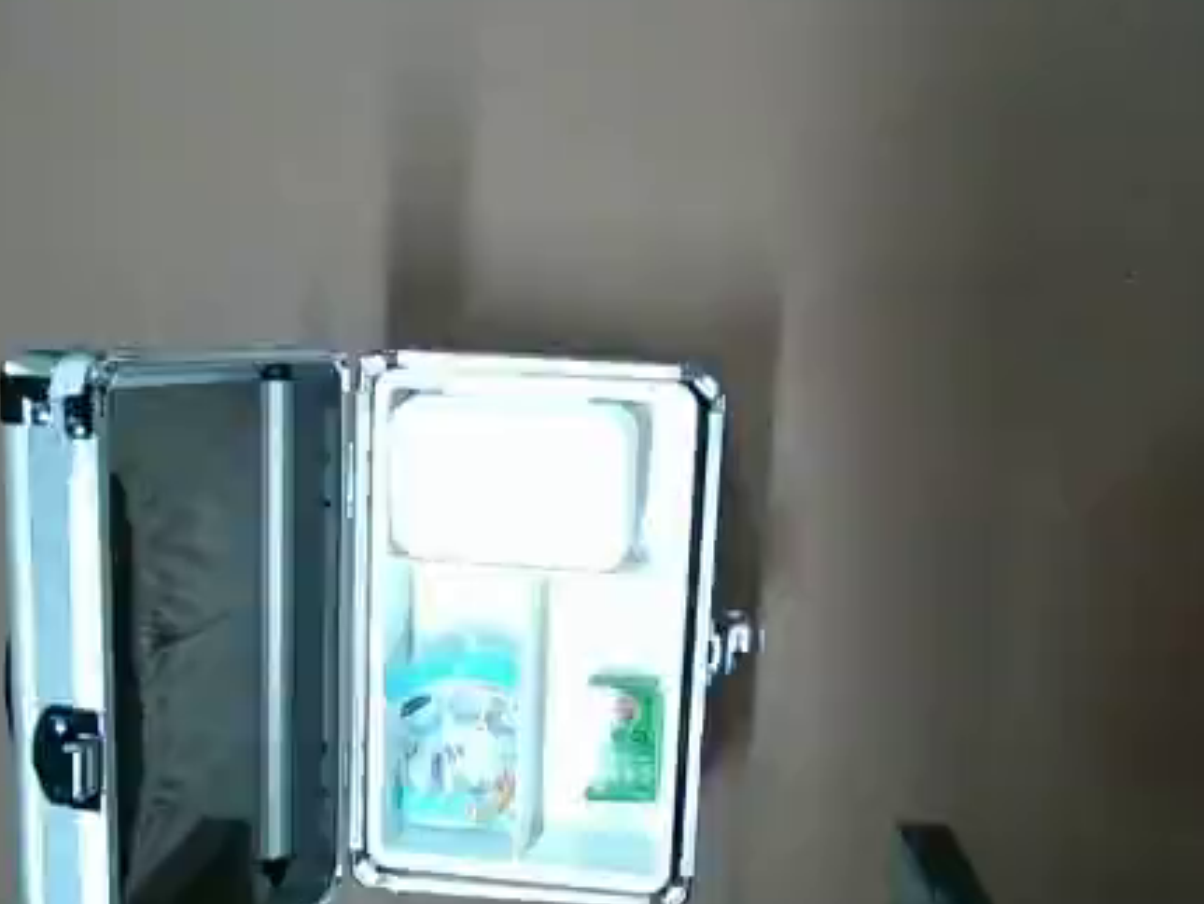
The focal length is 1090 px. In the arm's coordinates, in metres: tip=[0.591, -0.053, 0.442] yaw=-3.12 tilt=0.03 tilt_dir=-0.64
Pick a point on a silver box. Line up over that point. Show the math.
Silver box: at (530, 619)
Spot straight below the gripper: (649, 519)
Gap right in the image: about -0.057 m
Gap up in the image: about -0.050 m
Image right, in the arm's axes = (cos(yaw), sin(yaw)) = (cos(-3.12), sin(-3.12)) = (-1.000, -0.022)
Image up, in the arm's axes = (-sin(yaw), cos(yaw)) = (0.022, -1.000)
Move = gap right * image right + gap up * image up = -0.057 * (-1.000, -0.022) + (-0.050) * (0.022, -1.000) = (0.056, 0.051) m
Target = tip + move = (0.591, -0.053) + (0.056, 0.051) = (0.647, -0.002) m
Distance to move = sqrt(0.056^2 + 0.051^2) = 0.076 m
Lined up to begin with (within 0.02 m)? 0.076 >= 0.02, so no
